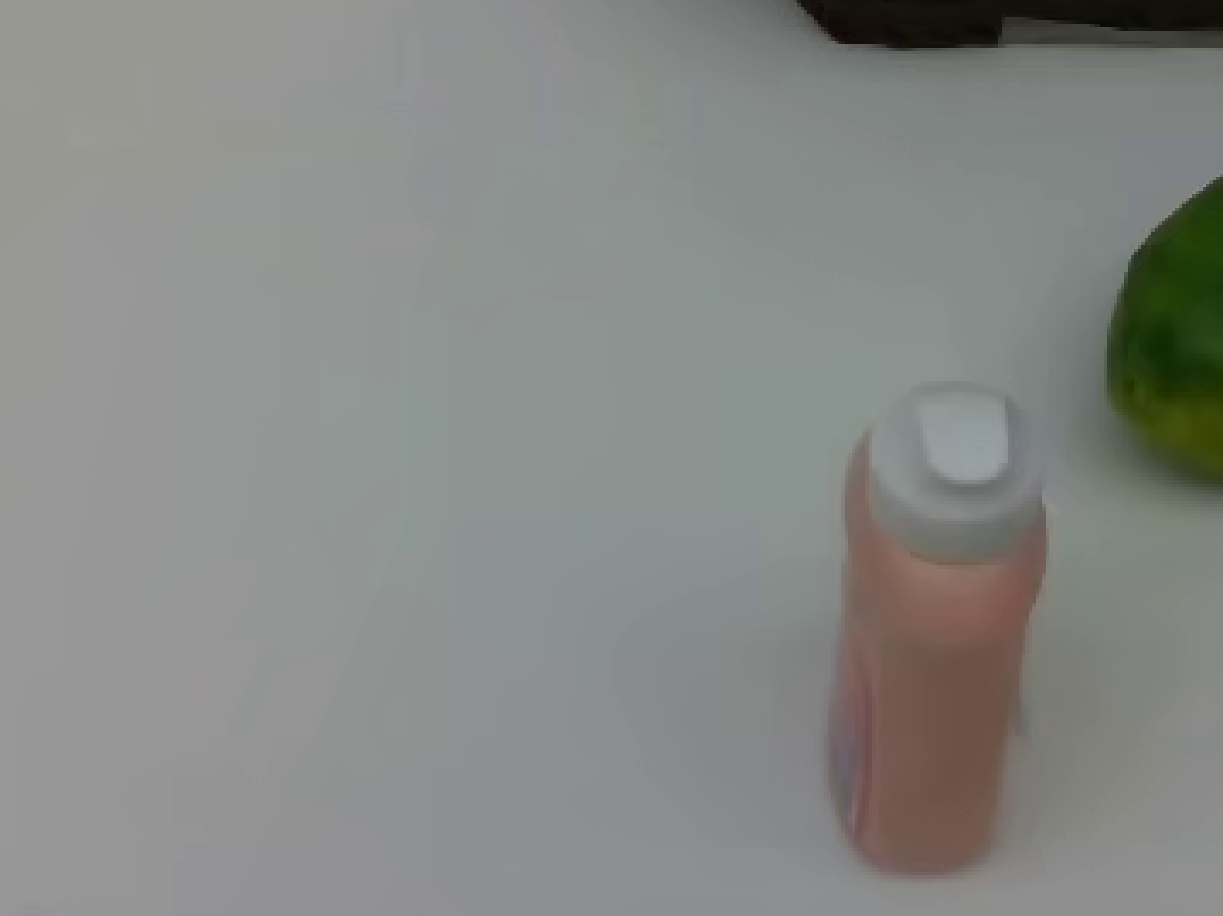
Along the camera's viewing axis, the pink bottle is 0.329 m out.
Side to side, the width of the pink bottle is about 0.032 m.
